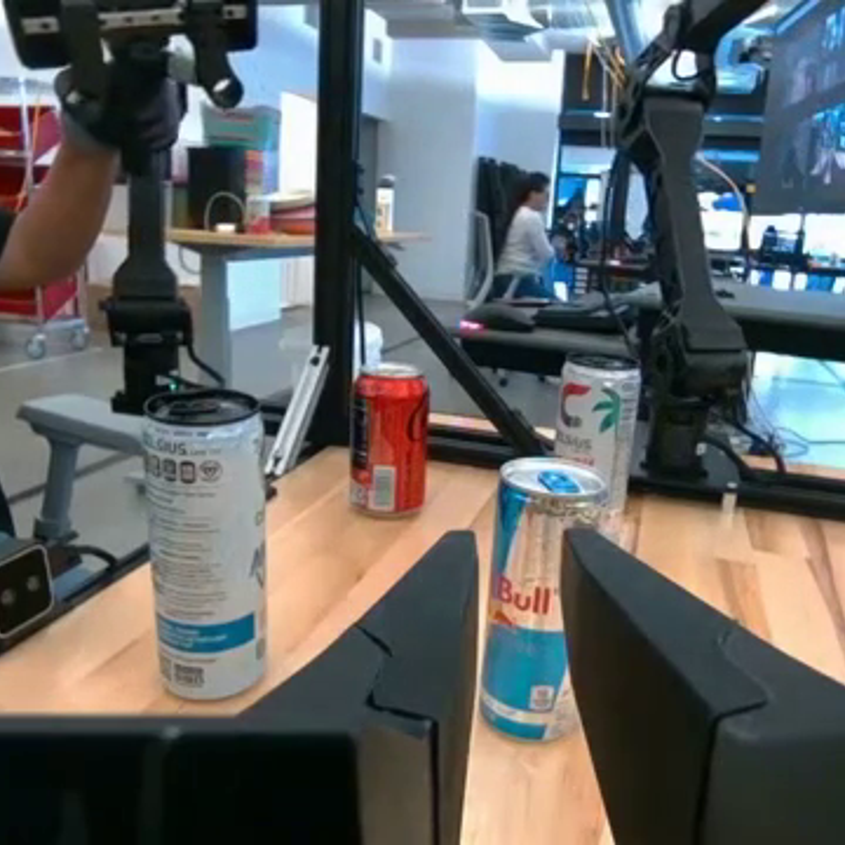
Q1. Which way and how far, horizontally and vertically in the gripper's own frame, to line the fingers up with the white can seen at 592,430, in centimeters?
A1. right 8.7 cm; down 13.6 cm

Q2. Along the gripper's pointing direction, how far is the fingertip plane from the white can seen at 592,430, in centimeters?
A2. 41.0 cm

